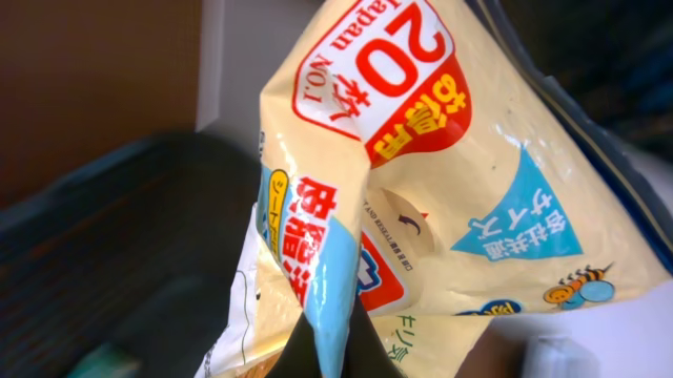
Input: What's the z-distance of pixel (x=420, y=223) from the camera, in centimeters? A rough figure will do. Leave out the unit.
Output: 11
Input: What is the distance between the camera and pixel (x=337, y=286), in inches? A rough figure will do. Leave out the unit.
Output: 3
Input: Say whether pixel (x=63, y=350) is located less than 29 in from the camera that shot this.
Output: yes
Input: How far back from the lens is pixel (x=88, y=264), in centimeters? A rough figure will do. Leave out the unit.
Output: 34
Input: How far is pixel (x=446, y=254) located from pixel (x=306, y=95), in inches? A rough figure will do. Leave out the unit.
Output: 3
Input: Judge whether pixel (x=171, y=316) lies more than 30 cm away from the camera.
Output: yes
